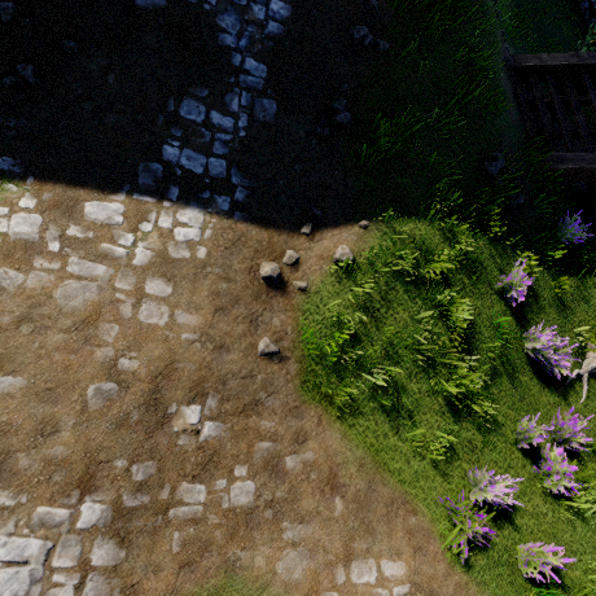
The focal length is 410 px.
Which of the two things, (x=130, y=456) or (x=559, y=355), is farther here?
(x=559, y=355)

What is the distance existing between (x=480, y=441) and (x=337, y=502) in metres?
2.51

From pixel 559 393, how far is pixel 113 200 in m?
7.81

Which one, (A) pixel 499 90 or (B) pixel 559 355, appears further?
(A) pixel 499 90

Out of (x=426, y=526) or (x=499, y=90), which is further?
(x=499, y=90)

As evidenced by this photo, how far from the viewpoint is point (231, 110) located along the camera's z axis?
19.2 ft

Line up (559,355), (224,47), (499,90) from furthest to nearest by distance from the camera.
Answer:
(499,90)
(559,355)
(224,47)

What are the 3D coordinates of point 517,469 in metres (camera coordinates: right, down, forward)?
(3.38, 2.62, 6.20)

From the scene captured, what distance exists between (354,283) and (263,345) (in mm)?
1658

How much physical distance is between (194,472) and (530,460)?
16.7 ft

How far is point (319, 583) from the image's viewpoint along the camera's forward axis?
4796mm

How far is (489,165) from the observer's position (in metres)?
6.98

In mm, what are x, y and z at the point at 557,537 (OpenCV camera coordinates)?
(3790, 3468, 5864)

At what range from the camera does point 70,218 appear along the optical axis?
16.4 ft

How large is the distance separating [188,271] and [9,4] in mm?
3724

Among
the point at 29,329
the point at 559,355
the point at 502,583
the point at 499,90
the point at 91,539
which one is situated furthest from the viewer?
the point at 499,90

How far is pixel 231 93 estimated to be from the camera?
5.85 metres

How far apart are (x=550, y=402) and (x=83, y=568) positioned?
7.12 metres

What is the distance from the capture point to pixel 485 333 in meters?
6.64

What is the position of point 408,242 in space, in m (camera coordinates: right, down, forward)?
(1.74, -0.86, 6.32)

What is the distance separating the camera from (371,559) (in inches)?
199

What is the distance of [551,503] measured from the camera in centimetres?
611

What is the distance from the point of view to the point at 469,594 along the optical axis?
5079mm
